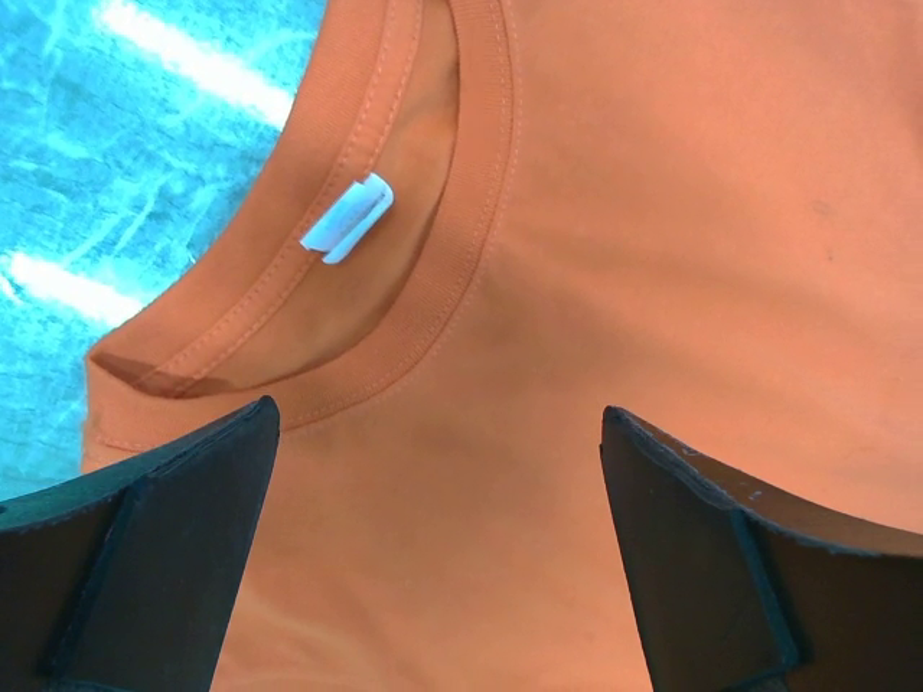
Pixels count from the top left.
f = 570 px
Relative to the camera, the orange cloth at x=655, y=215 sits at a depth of 0.22 m.
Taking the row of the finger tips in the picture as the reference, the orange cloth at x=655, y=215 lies above it.
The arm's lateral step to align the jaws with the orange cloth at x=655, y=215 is 0.08 m to the right.
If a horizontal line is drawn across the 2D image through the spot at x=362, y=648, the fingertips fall above it.
